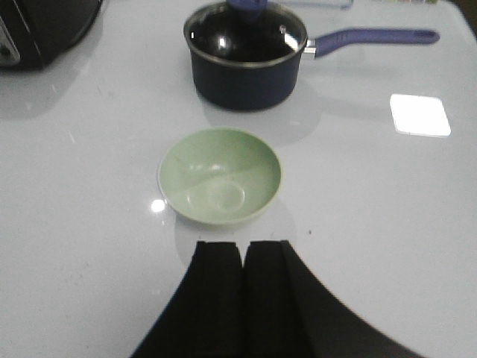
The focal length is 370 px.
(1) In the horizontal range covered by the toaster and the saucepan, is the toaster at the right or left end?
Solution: Left.
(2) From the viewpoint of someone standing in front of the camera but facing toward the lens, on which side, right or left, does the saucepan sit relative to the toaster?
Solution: Left.
